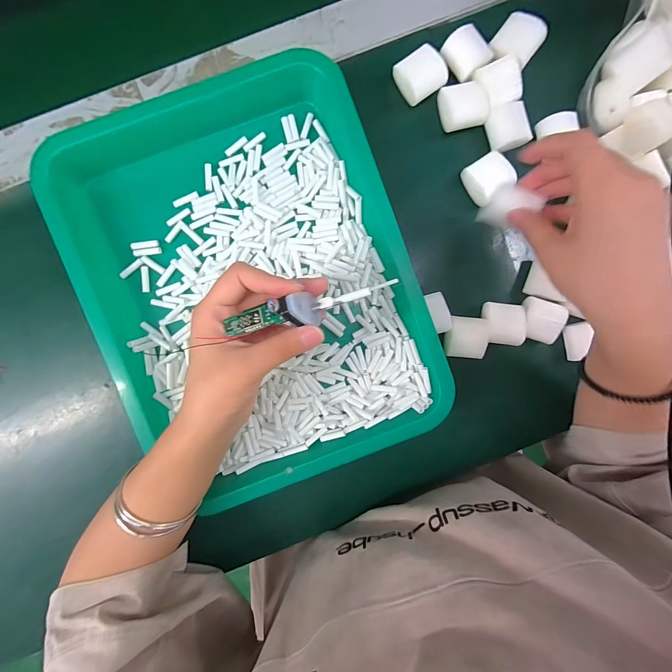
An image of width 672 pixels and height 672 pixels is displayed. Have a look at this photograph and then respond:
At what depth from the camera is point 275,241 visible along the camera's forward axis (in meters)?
0.284

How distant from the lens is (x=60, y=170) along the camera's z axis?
0.255 metres

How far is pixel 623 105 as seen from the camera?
0.268m

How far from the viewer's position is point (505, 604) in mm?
179

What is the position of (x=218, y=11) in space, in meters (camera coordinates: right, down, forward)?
(-0.193, -0.530, 0.528)

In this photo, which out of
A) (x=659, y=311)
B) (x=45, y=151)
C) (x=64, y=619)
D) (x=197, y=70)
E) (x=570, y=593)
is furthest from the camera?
(x=197, y=70)

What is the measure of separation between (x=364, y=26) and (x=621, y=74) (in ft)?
0.721

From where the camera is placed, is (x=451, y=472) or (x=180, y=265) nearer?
(x=180, y=265)

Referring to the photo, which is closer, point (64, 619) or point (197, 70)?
point (64, 619)

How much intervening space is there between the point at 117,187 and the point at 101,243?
2.10 inches

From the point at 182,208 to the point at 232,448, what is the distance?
21.6 cm

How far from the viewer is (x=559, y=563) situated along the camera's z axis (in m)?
0.184

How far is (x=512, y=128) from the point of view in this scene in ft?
0.930

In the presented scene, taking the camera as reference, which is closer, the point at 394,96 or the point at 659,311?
the point at 659,311

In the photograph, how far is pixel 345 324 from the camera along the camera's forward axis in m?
0.294

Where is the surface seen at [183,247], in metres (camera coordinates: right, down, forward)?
(-0.134, -0.078, 0.285)

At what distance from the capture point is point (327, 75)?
258 mm

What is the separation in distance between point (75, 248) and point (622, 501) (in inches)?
17.54

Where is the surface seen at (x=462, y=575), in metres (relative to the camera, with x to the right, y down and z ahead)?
(0.079, 0.149, 0.201)

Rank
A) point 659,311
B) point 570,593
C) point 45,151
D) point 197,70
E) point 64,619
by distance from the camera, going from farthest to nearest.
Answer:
point 197,70
point 45,151
point 64,619
point 659,311
point 570,593

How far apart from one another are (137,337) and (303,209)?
183 mm

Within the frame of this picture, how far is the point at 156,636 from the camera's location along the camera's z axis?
216 mm

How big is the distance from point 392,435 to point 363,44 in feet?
1.156
